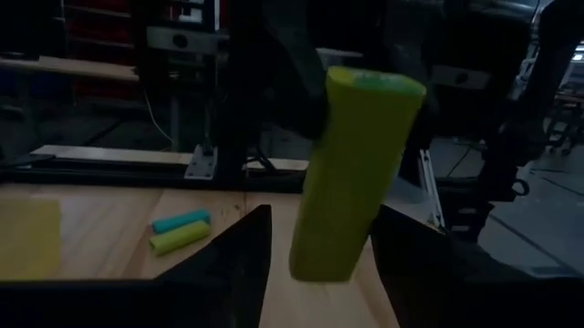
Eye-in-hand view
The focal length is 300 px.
- point (170, 74) depth value: 154 millimetres
- point (430, 197) depth value: 476 millimetres
- point (507, 240) depth value: 2244 millimetres
- point (187, 165) depth value: 579 millimetres
- point (275, 188) depth value: 559 millimetres
- point (100, 125) depth value: 3026 millimetres
